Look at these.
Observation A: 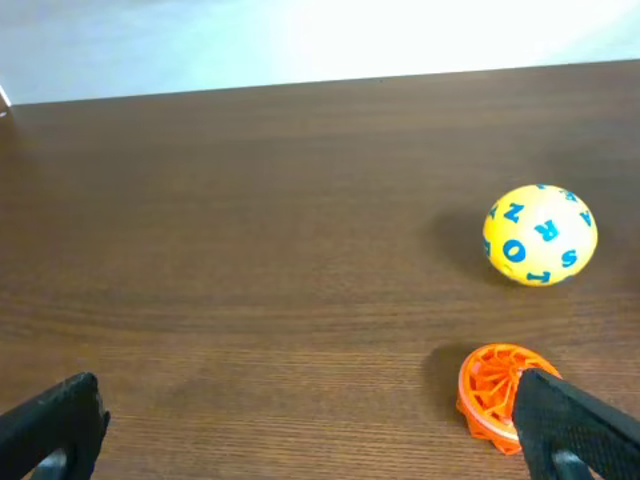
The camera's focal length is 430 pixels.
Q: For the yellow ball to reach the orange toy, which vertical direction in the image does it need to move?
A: Down.
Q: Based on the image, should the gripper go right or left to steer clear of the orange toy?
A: Left.
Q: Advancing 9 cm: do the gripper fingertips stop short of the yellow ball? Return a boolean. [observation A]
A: True
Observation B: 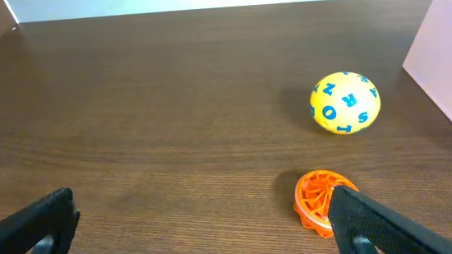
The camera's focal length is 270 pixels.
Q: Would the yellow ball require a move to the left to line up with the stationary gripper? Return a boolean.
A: True
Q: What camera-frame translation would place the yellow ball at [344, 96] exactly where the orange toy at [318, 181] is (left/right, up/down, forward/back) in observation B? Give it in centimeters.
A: Left 3.6 cm / down 7.3 cm / back 2.7 cm.
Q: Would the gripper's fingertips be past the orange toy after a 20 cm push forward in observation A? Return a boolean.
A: True
